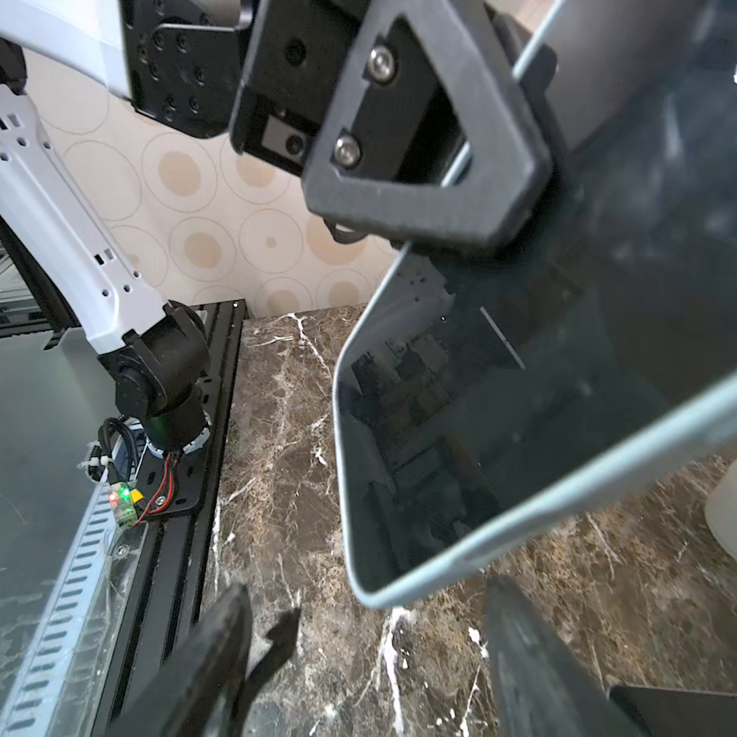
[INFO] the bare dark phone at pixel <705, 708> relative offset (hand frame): 0.225 m to the right, 0.227 m down and 0.084 m forward.
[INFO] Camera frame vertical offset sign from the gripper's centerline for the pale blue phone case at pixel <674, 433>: Up.
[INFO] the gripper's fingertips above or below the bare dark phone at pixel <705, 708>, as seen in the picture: Above.
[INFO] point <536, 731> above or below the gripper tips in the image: Below.
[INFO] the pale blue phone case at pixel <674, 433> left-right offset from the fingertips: 0.035 m to the right.
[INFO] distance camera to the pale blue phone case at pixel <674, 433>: 0.046 m.
